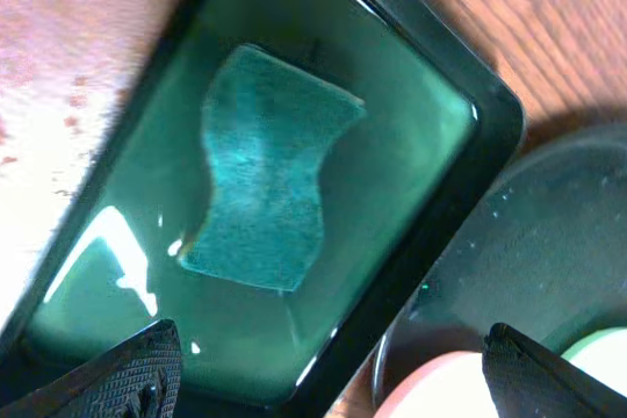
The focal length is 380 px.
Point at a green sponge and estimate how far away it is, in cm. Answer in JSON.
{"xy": [279, 114], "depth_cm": 17.8}
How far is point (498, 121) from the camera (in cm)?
22.8
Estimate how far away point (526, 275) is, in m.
0.324
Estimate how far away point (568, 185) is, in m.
0.301
